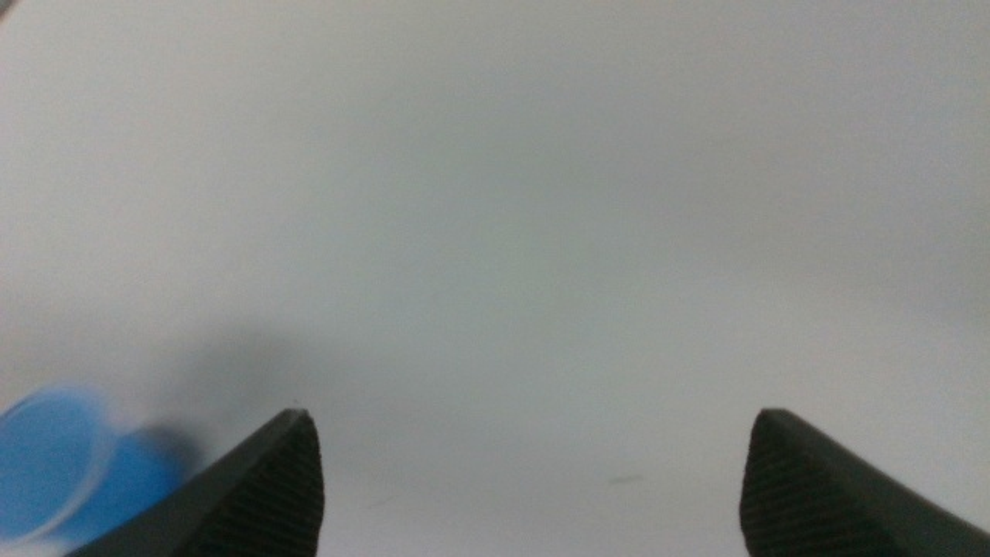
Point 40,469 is 66 mm above the tabletop.
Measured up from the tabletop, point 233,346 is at 0 mm.
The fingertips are 220 mm off the tabletop.
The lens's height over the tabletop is 337 mm.
